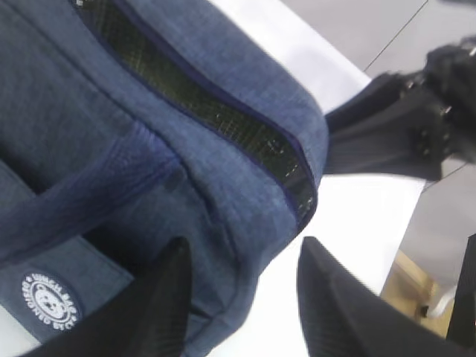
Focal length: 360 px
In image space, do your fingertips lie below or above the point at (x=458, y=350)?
Above.
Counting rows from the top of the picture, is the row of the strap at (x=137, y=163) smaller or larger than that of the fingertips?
Smaller.
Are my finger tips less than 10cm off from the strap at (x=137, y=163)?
Yes.
